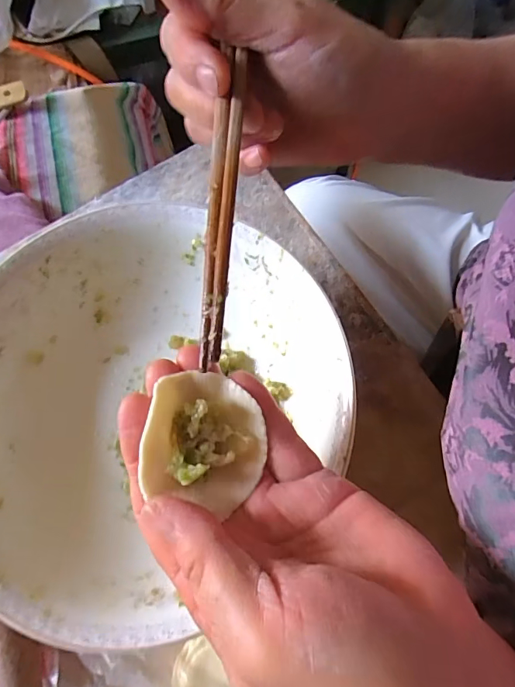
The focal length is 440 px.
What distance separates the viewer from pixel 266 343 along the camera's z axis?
0.277m

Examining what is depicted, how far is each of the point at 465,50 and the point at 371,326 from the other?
6.44 inches

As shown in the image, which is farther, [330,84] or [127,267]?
[127,267]

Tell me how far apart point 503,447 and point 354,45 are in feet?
0.579

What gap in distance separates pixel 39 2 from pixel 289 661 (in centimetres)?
76.7

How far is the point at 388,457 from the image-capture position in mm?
272

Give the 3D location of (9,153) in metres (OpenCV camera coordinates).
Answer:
(-0.250, -0.193, 0.440)

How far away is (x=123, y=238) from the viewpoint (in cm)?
27.0

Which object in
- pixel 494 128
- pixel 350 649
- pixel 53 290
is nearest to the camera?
pixel 350 649

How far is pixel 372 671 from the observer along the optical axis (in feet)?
0.395

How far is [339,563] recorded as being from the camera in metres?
0.160

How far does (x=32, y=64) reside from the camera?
0.581 m

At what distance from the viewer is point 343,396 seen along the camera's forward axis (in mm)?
218

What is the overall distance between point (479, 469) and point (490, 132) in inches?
7.39

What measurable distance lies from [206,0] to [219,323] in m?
0.129

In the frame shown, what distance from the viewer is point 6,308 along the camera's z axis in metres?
0.265

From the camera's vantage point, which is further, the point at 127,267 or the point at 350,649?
the point at 127,267

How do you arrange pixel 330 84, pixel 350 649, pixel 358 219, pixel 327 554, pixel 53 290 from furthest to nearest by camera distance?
pixel 358 219, pixel 53 290, pixel 330 84, pixel 327 554, pixel 350 649

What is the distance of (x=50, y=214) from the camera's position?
426 mm

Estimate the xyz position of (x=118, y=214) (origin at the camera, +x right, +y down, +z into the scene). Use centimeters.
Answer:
(-8.3, -7.7, 25.9)

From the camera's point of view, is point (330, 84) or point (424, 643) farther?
point (330, 84)

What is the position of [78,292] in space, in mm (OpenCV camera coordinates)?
(-115, -33, 285)

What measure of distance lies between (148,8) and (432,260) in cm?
52.5
